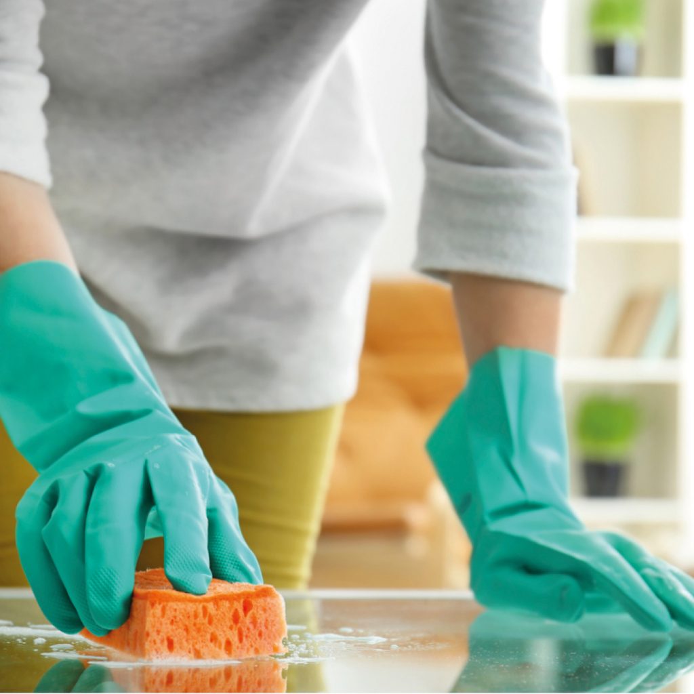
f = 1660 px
I need to know which of the orange sponge and the point at [156, 11] is farther from the camera.
the point at [156, 11]
Does the point at [495, 249] fall at a range of less than 200 cm from the camera?
yes
From where this photo was taken, how far away is the point at [68, 457], in centimeters?
approx. 98 cm
In this picture, how far from the camera is the point at [150, 184], in centimeters?
approx. 115 cm
Please compute the straight-line distance between the orange sponge at [198, 621] and the point at [150, 184]. Measure in centimeters.
approx. 35 cm
distance from the point at [495, 249] to the point at [68, 457], in centimeters?
approx. 32 cm
